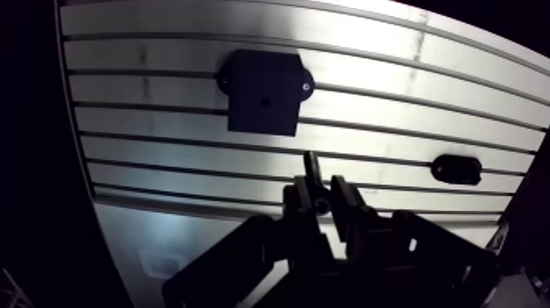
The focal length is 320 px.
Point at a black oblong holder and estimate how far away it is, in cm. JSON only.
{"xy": [264, 79], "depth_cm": 30.7}
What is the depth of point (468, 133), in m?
0.410
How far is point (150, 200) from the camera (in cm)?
49.5
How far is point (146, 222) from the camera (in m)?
0.505
